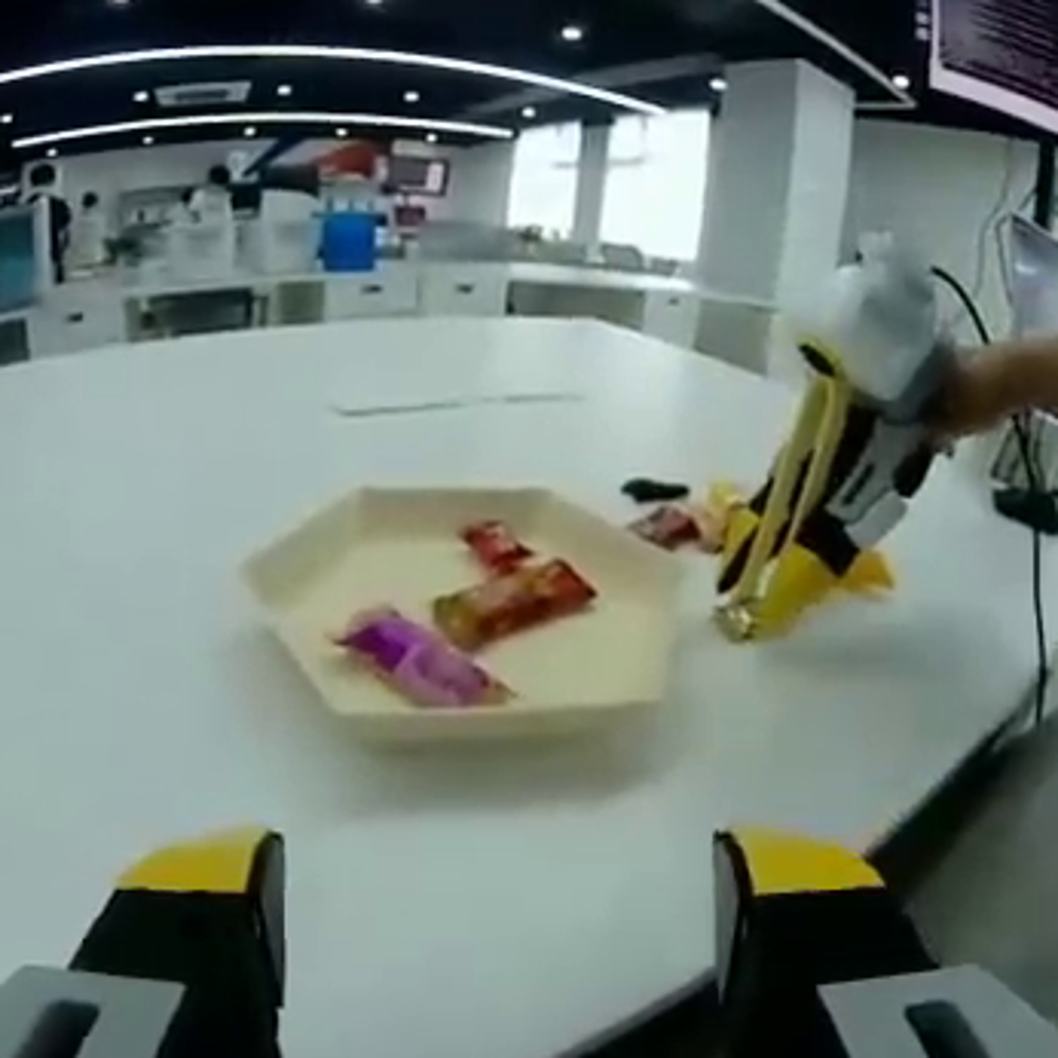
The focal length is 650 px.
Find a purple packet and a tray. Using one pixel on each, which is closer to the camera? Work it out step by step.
Purple packet: at (417, 662), depth ≈ 26.1 cm
Tray: at (383, 545), depth ≈ 37.7 cm
Compare the depths: 26.1 < 37.7
Answer: purple packet
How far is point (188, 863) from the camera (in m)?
0.09
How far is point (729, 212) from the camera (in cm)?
396.4
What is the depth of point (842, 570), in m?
0.29
